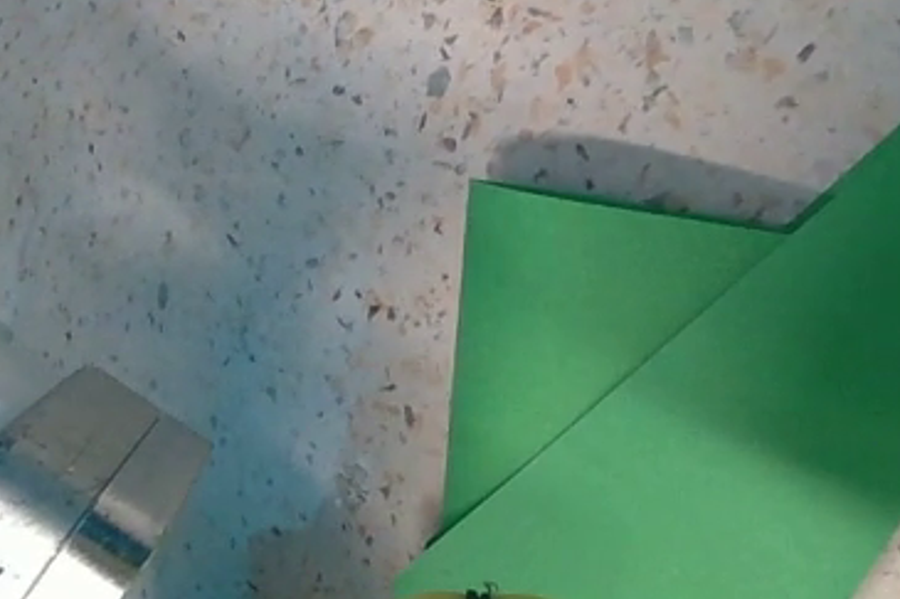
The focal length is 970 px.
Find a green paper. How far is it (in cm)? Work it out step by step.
Location: (723, 496)
Edges: (656, 351), (860, 579)
Span in pixels = sqrt((860 - 656)^2 + (579 - 351)^2) = 306 px
Physical span ≈ 3.7 cm
Distance from the camera = focal length * physical span / span in pixels = 970 * 3.7 / 306 = 11.7 cm
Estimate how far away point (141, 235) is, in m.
0.206
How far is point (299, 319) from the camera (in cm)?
17.6
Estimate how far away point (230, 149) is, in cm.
18.5
